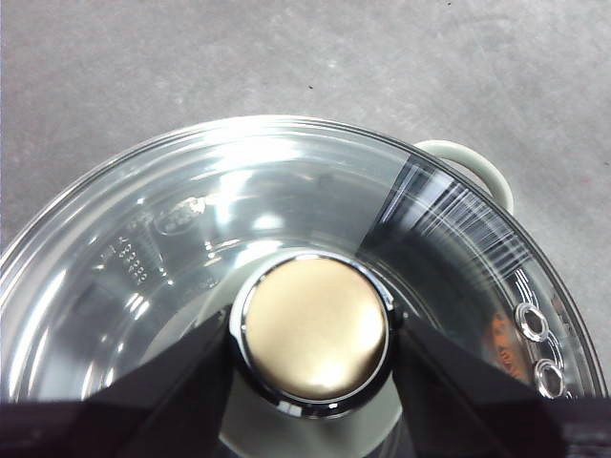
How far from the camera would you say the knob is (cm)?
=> It's 11.8 centimeters away.
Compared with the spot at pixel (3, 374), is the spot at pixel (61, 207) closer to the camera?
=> no
